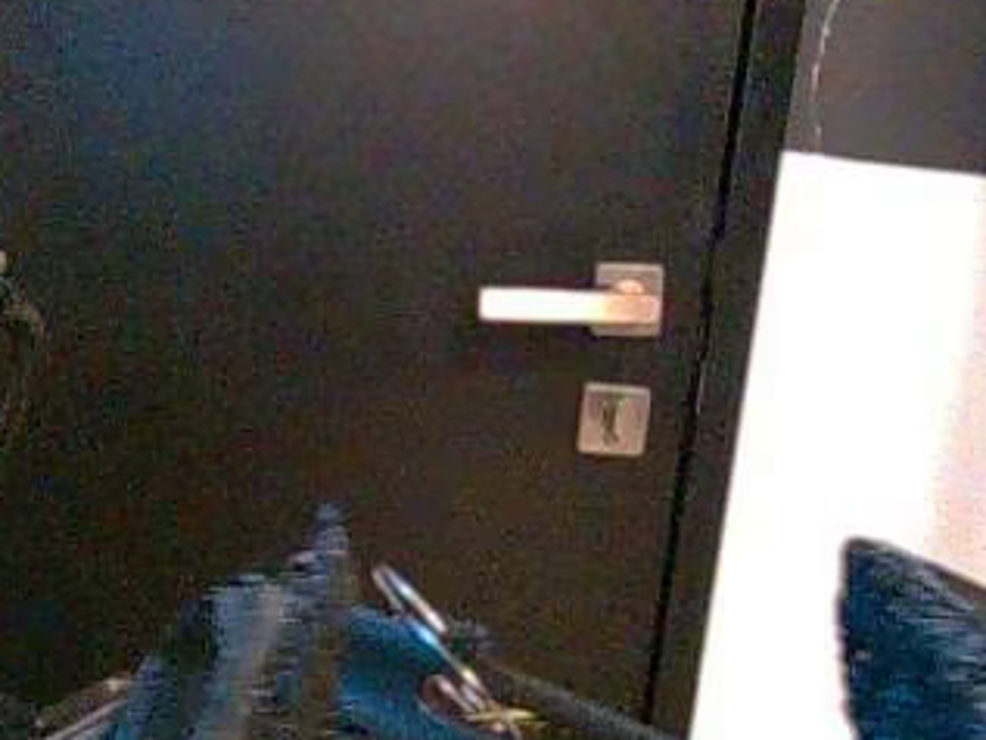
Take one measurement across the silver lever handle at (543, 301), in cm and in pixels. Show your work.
Actual size ≈ 12.8 cm
Endpoints: (480, 301), (660, 301)
Size in the image = 660 - 480 = 180 px
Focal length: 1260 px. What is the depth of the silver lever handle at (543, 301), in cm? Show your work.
Depth = focal length * actual size / size in the image = 1260 * 12.8 / 180 = 89.6 cm
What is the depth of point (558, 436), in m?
0.907
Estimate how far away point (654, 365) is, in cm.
90.4
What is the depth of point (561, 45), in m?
0.858
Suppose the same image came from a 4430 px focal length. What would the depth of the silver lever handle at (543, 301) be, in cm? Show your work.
Depth = focal length * actual size / size in the image = 4430 * 12.8 / 180 = 315.0 cm
